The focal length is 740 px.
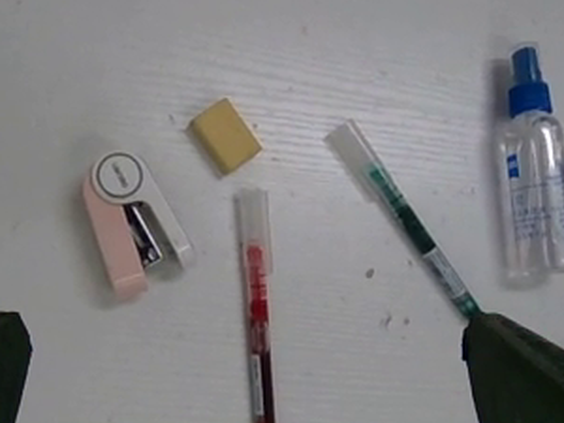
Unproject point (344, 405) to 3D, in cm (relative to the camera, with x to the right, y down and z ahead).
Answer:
(3.2, 10.0, 37.6)

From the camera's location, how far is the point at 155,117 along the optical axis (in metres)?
0.37

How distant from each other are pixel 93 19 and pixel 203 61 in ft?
0.19

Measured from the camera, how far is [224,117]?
0.37 m

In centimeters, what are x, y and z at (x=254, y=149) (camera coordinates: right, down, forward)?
(-1.4, -3.1, 37.2)

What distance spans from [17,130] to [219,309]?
0.425 feet

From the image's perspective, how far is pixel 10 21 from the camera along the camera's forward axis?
0.36 metres

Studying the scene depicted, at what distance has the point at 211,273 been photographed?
14.45 inches

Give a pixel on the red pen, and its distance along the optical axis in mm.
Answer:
(260, 352), 363 mm

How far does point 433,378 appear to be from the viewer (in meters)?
0.39

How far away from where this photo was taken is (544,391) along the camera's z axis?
10.9 centimetres

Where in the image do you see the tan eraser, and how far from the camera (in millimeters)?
(226, 136), 369 millimeters

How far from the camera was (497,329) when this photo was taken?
0.13m

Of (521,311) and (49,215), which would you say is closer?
(49,215)

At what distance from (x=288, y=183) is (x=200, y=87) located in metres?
0.07

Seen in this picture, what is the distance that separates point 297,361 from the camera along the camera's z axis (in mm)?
372

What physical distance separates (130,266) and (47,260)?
4.3 cm

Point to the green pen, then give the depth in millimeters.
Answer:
(405, 219), 396 millimeters

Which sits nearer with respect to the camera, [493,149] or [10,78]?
[10,78]

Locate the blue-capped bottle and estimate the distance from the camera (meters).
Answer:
[532,179], 0.405 meters

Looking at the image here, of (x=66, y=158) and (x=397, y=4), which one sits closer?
(x=66, y=158)
